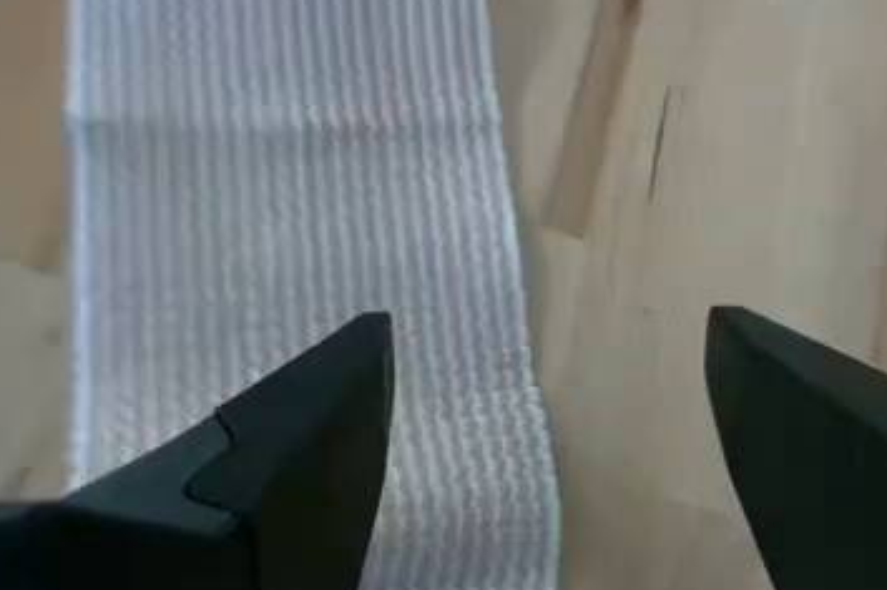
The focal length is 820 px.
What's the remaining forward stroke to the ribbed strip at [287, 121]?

0.046 m

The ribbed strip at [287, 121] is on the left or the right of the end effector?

Left

